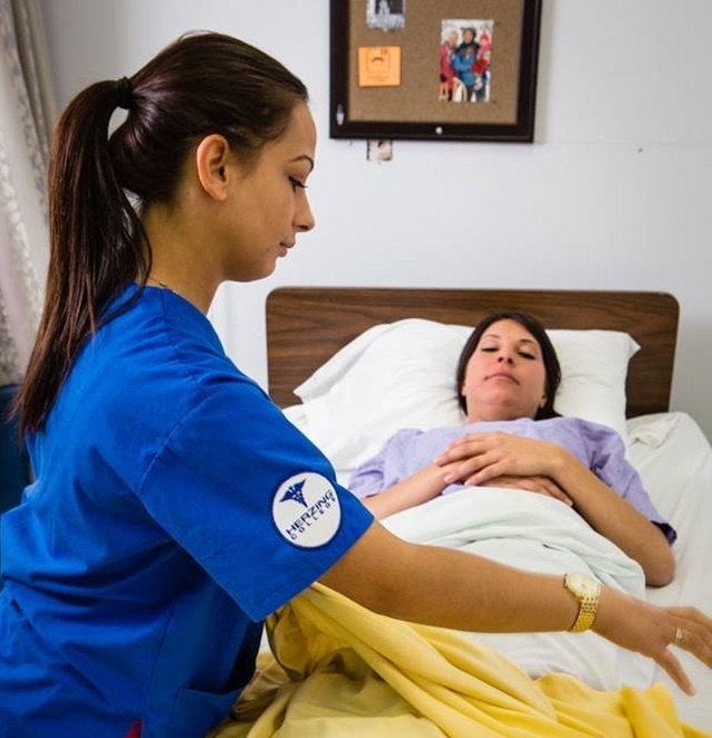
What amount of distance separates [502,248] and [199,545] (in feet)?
6.04

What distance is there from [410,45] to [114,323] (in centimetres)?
170

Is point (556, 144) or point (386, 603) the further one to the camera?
point (556, 144)

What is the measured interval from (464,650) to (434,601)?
0.21 m

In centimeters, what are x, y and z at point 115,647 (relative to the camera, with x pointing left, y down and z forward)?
(24, 28, 75)

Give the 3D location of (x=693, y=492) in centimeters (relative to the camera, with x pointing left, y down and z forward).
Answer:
(-80, 29, 177)

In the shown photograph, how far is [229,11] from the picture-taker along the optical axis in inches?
86.8

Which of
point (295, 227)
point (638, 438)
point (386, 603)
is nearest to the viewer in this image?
point (386, 603)

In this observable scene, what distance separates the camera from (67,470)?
73 centimetres

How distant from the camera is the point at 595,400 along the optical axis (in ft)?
6.37

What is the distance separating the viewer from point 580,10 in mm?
2129

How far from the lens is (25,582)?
821mm

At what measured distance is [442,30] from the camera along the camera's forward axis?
212cm

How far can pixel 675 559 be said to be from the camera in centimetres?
147

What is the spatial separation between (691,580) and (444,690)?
31.8 inches

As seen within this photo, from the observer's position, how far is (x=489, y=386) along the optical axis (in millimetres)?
1739

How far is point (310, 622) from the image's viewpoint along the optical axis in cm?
93

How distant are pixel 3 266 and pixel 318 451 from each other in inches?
64.7

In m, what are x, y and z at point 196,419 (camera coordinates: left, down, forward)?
(0.14, 0.04, 0.64)

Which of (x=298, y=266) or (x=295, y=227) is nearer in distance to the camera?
(x=295, y=227)

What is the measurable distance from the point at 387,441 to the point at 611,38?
1.35 meters

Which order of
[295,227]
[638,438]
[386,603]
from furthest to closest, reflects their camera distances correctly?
[638,438]
[295,227]
[386,603]
